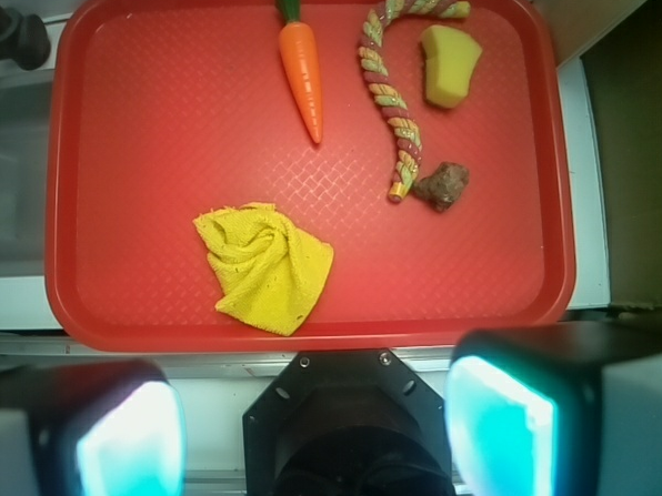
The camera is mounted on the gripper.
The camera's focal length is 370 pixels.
Input: At which pixel can you see a small brown rock, and how far away, in inches?
Output: (x=444, y=183), 10.7 in
Input: If you stretched a string from the spot at (x=313, y=241) straight to the carrot at (x=301, y=64), how long would it be (inches)? Digits only.
Output: 5.4
Input: Along the viewing direction, how far away is the yellow cloth (inches)? Digits only.
Output: 10.2
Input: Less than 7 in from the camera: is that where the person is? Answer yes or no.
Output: not in this picture
Input: Based on this photo, what's the distance between the spot at (x=473, y=274) and the sponge at (x=448, y=67) (inches)? Digits only.
Output: 6.3
Input: Along the viewing direction, how far away is the spot at (x=595, y=1) (inches)? Digits only.
Output: 9.7
